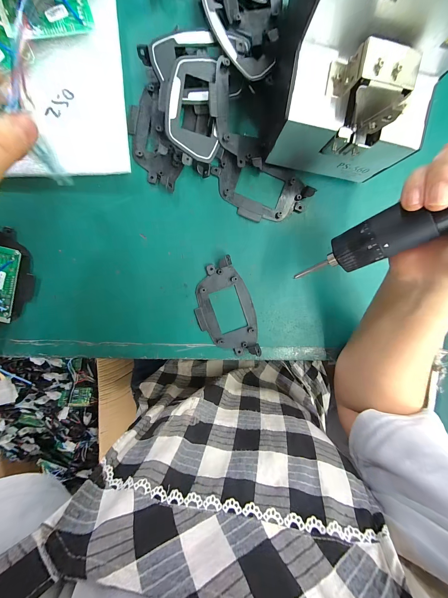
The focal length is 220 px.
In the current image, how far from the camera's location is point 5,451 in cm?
70.2

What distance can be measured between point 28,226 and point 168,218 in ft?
0.508

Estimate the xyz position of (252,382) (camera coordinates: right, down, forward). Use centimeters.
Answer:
(4.6, 13.6, 36.4)

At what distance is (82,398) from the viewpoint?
0.656 m

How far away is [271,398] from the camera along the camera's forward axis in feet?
1.074

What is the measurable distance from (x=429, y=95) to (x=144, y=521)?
1.388 ft

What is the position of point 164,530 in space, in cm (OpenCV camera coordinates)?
(-4.5, 17.4, 16.8)

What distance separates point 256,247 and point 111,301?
0.188 metres

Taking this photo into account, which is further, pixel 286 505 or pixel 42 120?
pixel 42 120

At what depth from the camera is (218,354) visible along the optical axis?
0.930ft

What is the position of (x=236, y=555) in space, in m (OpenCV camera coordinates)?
(0.009, 0.178, 0.155)

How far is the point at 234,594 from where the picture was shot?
0.140 meters

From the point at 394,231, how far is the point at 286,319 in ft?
0.507

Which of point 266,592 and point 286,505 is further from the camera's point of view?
point 286,505

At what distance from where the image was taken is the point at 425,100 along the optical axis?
7.64 inches

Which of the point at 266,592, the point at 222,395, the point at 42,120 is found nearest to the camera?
the point at 266,592

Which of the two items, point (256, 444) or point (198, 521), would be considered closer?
point (198, 521)

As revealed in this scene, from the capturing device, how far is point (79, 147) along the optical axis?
0.772 feet

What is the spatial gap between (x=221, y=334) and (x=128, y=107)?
0.900ft

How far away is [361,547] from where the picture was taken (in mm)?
166

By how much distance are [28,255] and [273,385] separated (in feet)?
1.241

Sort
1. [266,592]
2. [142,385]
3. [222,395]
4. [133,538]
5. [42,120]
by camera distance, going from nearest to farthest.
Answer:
[266,592] → [133,538] → [42,120] → [222,395] → [142,385]

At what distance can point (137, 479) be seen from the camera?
0.649 ft
